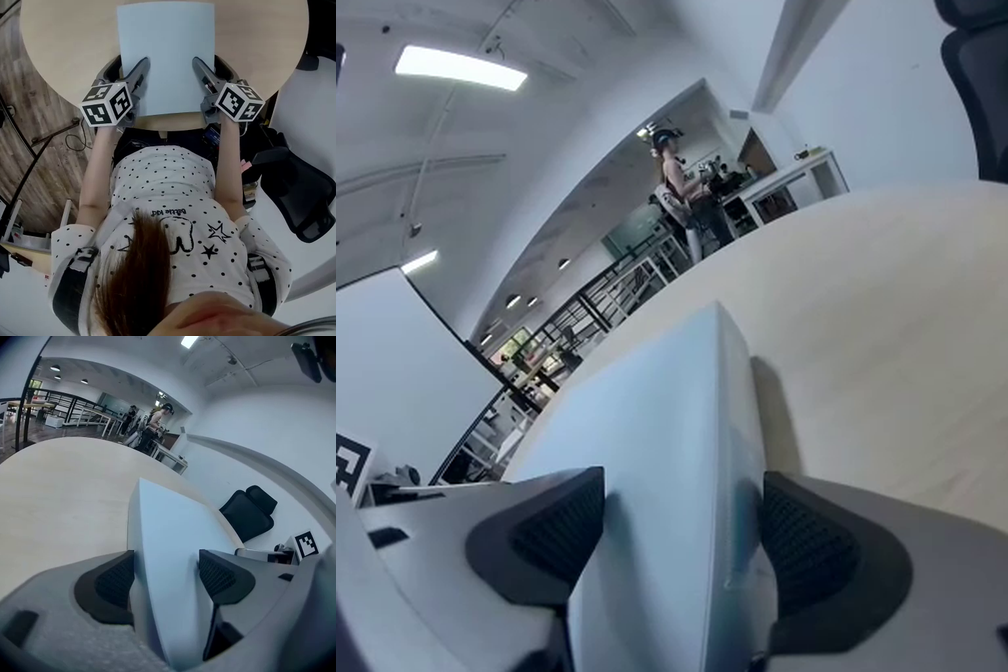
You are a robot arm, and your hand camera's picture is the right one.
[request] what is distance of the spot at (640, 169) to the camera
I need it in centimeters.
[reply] I'd say 463 centimeters.
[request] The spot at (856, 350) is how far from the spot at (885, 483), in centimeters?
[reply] Roughly 10 centimeters in a straight line.
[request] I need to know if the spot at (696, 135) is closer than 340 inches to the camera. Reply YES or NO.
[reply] YES
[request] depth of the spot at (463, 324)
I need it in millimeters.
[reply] 5110 millimeters, roughly.
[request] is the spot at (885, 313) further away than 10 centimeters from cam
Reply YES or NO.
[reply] YES
